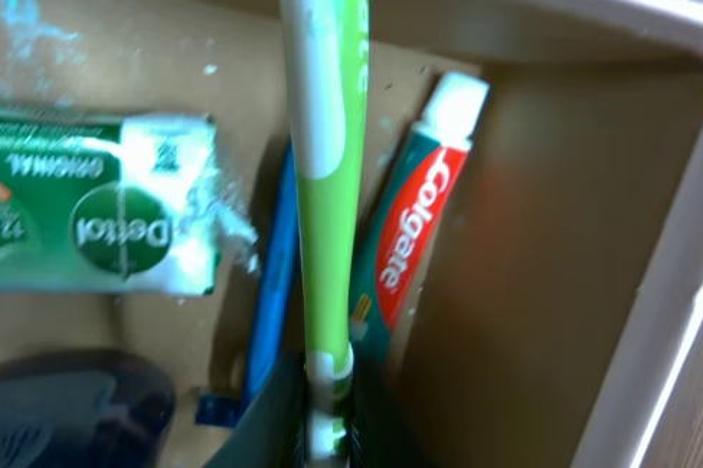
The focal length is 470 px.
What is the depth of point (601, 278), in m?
0.107
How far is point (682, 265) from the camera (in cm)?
8.9
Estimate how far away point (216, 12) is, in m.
0.147
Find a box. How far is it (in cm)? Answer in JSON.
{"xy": [630, 134], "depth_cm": 10.4}
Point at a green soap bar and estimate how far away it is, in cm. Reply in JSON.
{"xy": [51, 200], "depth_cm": 12.7}
